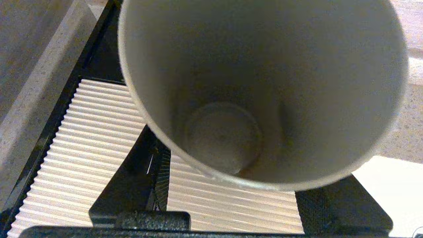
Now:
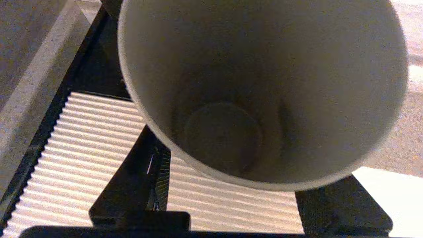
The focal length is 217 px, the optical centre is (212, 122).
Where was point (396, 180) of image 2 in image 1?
[388, 163]
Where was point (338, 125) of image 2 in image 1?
[317, 76]
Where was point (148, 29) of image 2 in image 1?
on the gripper
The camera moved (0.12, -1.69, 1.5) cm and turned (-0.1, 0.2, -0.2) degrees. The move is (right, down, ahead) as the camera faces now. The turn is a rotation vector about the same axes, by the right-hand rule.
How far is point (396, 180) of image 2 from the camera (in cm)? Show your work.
In image 1: (388, 163)
Lens distortion: small
Without the rotation = (388, 163) rotated by (0.1, -0.2, 0.2) degrees = (387, 163)
Parallax in y = 163 - 180 = -17 px
Pixels from centre = 163 - 122 = 41 px
Depth = (focal length * move down - pixels from centre * move ahead) / parallax = (217 * (-1.69) - 41 * 1.5) / (-17) = (-366.73 - 61.5) / (-17) = -428.23 / (-17) = 25.2 cm
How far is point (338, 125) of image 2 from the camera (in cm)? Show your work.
In image 1: (317, 76)
Lens distortion: small
Without the rotation = (317, 76) rotated by (0.1, -0.2, 0.2) degrees = (316, 76)
Parallax in y = 76 - 125 = -49 px
Pixels from centre = 76 - 122 = -46 px
Depth = (focal length * move down - pixels from centre * move ahead) / parallax = (217 * (-1.69) - (-46) * 1.5) / (-49) = (-366.73 - (-69)) / (-49) = -297.73 / (-49) = 6.1 cm
